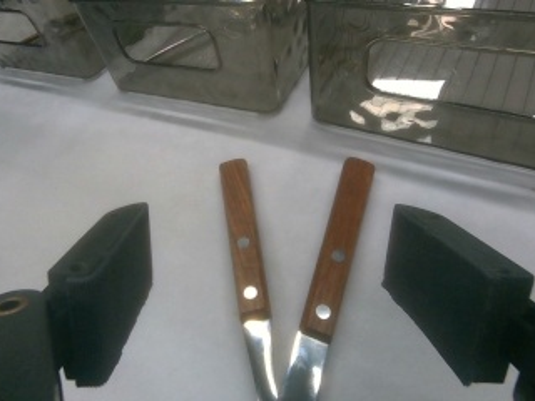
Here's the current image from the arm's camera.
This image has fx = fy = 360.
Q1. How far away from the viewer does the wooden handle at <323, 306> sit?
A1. about 14.8 centimetres

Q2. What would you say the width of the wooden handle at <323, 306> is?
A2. about 1.4 centimetres

